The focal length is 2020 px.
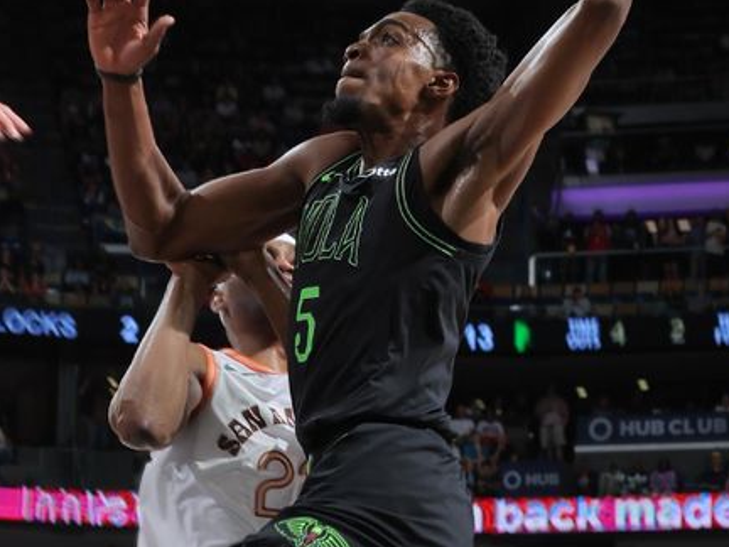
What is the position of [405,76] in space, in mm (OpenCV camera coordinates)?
(96, -456, 4674)

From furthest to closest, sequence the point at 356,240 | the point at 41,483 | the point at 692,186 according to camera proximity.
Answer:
1. the point at 692,186
2. the point at 41,483
3. the point at 356,240

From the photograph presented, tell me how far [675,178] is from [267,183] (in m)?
26.8

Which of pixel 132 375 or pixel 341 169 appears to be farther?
pixel 132 375

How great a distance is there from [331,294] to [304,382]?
0.20 m

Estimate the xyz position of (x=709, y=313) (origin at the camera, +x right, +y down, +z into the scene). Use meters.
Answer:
(4.76, 0.55, 27.82)

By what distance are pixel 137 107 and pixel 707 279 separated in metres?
24.7

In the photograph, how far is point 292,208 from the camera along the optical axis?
4.94 meters

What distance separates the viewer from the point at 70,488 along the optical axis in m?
26.2

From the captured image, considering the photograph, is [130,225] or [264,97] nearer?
[130,225]

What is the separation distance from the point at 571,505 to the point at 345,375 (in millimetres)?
22804

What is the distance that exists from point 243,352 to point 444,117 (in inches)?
69.0

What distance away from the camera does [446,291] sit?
434 cm

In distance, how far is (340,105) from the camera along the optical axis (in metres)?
4.61

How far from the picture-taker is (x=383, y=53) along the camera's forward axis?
4.67 meters

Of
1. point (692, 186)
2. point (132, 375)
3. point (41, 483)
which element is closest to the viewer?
point (132, 375)

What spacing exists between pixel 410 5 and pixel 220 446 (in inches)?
65.6

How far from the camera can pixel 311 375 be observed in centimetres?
436

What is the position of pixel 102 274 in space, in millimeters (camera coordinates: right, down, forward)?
(-3741, 9, 28995)

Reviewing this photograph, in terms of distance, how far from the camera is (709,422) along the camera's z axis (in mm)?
26954

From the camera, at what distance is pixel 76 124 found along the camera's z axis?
31.8 meters

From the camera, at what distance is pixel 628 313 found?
28246 millimetres

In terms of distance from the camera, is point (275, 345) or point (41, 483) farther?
point (41, 483)
